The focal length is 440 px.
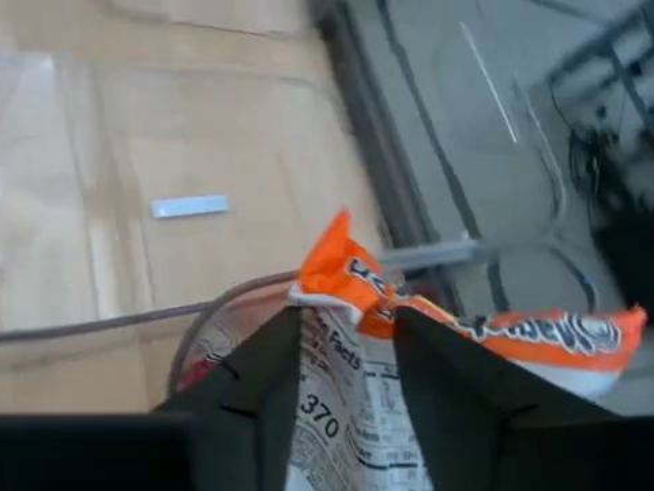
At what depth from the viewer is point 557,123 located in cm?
214.0

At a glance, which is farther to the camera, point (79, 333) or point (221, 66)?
point (221, 66)

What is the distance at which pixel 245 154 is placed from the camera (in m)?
0.249

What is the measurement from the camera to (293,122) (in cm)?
27.5

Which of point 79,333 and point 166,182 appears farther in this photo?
point 166,182

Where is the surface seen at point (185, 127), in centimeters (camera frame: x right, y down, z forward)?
(-7.7, -6.4, 23.7)

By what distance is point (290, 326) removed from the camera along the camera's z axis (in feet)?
0.300

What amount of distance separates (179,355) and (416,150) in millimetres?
195

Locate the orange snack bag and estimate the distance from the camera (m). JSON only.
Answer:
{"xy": [342, 385], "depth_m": 0.107}

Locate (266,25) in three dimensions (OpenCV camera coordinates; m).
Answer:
(-0.041, -0.149, 0.297)

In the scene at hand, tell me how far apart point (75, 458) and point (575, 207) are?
2274 mm

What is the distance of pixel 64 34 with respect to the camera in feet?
0.731

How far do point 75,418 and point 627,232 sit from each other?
2392mm

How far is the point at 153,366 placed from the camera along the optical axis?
18.4 cm

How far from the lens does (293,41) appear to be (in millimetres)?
304

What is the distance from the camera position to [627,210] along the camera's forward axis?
2109mm

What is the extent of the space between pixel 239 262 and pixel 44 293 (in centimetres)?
8.7

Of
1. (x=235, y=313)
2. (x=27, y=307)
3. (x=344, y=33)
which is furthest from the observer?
(x=344, y=33)
